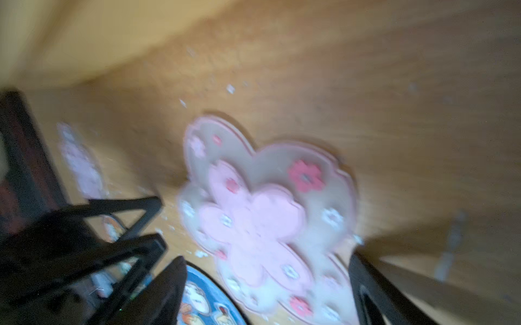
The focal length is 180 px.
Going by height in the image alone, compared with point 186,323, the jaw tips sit higher.
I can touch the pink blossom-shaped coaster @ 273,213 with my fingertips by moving 0.7 cm right, 1.0 cm up and 2.6 cm forward.
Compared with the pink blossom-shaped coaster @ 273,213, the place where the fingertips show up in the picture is lower.
